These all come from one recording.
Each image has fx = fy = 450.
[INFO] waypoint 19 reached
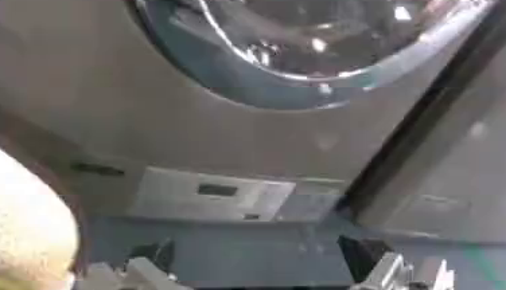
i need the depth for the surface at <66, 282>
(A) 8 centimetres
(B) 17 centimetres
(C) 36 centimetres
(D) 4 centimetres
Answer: C
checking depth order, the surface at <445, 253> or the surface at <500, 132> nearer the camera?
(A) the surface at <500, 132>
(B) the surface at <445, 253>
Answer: A
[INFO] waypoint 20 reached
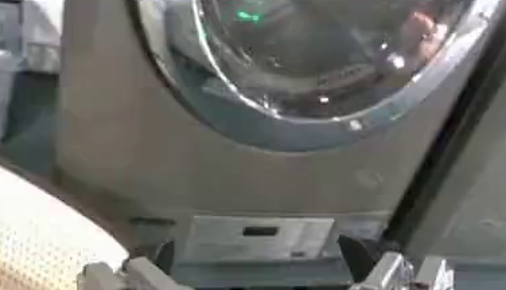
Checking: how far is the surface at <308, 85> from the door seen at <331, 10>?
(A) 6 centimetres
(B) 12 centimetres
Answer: B
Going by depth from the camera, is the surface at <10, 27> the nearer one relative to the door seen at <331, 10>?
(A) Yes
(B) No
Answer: B
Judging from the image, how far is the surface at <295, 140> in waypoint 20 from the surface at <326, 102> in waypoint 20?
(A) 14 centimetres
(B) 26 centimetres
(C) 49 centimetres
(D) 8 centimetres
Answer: D
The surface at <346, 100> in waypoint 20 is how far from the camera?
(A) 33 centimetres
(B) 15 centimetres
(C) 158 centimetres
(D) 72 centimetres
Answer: D
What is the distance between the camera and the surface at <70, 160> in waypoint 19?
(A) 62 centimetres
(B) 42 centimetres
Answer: A
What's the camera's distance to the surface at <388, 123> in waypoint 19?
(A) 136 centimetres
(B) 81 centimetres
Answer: B
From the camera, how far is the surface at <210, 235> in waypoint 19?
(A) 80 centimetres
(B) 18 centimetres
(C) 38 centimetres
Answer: A
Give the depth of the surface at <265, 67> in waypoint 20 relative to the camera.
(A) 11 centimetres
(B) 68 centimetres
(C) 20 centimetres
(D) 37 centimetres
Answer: B
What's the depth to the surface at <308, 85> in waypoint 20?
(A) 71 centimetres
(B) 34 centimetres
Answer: A
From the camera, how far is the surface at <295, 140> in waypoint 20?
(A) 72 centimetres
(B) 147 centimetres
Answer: A
